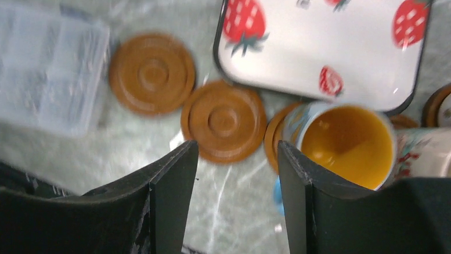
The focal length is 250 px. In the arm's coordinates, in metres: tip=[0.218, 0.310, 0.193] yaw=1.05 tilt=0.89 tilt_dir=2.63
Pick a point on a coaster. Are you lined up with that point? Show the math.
Coaster: pixel (223, 114)
Where the gripper would land if it went straight down: (244, 130)
Offset right in the picture ≈ -0.028 m
Offset up in the picture ≈ 0.021 m
Picture right, in the arm's axes = (cos(yaw), sin(yaw)) = (cos(1.05), sin(1.05)) = (0.498, 0.867)
Picture up, in the arm's axes = (-sin(yaw), cos(yaw)) = (-0.867, 0.498)
Move = offset right × picture right + offset up × picture up = -0.028 × (0.498, 0.867) + 0.021 × (-0.867, 0.498) = (-0.032, -0.014) m
Goal = tip + move = (0.218, 0.310) + (-0.032, -0.014) = (0.186, 0.296) m
Length of the move = √((-0.032)² + (-0.014)²) = 0.035 m
Lined up (within 0.02 m)? 0.035 ≥ 0.02, so no
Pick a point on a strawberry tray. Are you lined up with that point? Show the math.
Strawberry tray: pixel (320, 36)
Where the gripper would land if it went straight down: (244, 130)
Offset right in the picture ≈ 0.100 m
Offset up in the picture ≈ 0.124 m
Picture right, in the arm's axes = (cos(yaw), sin(yaw)) = (cos(1.05), sin(1.05)) = (0.498, 0.867)
Picture up, in the arm's axes = (-sin(yaw), cos(yaw)) = (-0.867, 0.498)
Move = offset right × picture right + offset up × picture up = 0.100 × (0.498, 0.867) + 0.124 × (-0.867, 0.498) = (-0.058, 0.148) m
Goal = tip + move = (0.218, 0.310) + (-0.058, 0.148) = (0.160, 0.458) m
Length of the move = √((-0.058)² + 0.148²) = 0.159 m
Lined up (within 0.02 m)? 0.159 ≥ 0.02, so no
